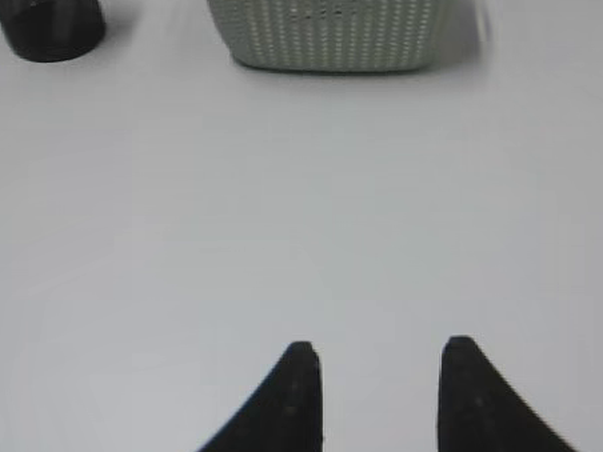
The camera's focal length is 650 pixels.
> what sideways move puts the gripper in line with the basket located at x=330, y=15?
1. left: 3.0cm
2. right: 3.0cm
1
> I want to know how far the basket located at x=330, y=15 is from the camera.
1. 104.5cm
2. 69.0cm
3. 158.3cm
4. 45.5cm
4
> What is the up/down distance the TCP must travel in the tool frame to align with the basket located at x=330, y=15?
1. up: 3.5cm
2. down: 3.5cm
1
